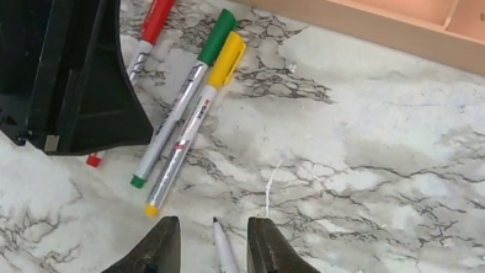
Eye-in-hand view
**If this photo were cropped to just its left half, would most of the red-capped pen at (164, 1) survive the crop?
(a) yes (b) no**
(a) yes

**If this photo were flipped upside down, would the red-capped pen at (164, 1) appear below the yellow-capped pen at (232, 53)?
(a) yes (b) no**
(a) yes

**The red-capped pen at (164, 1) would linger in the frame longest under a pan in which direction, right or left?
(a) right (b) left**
(b) left

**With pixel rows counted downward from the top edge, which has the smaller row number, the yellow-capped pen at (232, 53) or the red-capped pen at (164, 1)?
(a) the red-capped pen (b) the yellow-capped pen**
(a) the red-capped pen

